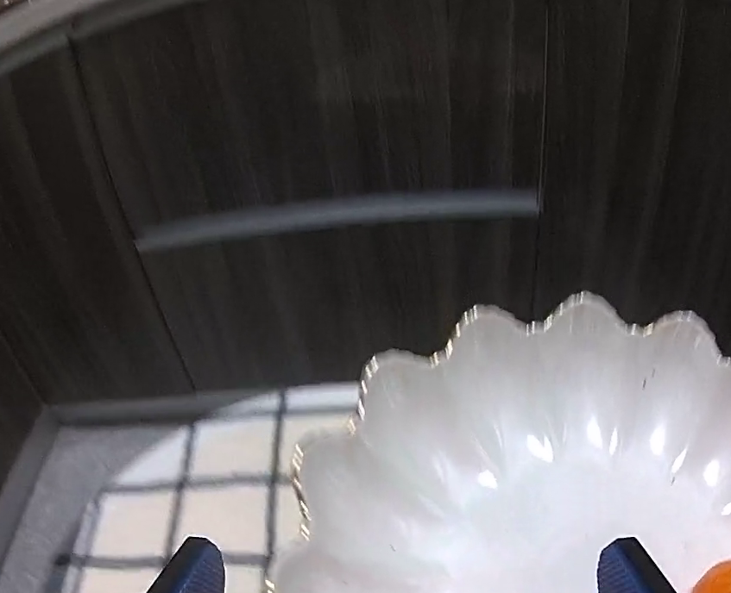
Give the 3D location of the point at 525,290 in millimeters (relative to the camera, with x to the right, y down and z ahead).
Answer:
(238, -13, 775)

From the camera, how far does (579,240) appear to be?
0.718 meters

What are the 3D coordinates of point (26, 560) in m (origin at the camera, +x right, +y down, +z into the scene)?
(-0.659, 0.453, 0.759)

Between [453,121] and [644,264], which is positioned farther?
[644,264]

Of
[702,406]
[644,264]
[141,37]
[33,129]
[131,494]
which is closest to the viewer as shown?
[702,406]

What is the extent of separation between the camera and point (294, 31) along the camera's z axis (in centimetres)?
58.0

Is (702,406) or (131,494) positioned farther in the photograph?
(131,494)

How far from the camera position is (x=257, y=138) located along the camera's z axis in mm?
664

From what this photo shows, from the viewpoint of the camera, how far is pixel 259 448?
0.319m

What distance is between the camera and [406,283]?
77.9 centimetres

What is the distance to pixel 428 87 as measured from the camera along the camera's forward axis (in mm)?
616

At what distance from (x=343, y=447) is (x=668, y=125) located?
62.8 cm

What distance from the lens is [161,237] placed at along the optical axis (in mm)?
749

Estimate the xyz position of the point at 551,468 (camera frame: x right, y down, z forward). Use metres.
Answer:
(0.103, 0.093, 0.270)

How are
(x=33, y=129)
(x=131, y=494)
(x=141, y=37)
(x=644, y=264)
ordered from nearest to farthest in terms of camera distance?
(x=131, y=494)
(x=141, y=37)
(x=33, y=129)
(x=644, y=264)

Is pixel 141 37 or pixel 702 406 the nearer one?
pixel 702 406

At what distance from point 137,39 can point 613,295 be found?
0.771 meters

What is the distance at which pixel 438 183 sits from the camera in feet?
2.265

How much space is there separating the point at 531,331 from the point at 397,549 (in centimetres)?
13.9

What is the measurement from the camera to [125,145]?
0.664 m

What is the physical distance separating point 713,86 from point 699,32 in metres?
0.080

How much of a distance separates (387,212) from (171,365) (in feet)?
1.550

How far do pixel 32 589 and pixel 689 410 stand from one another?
1.018 m
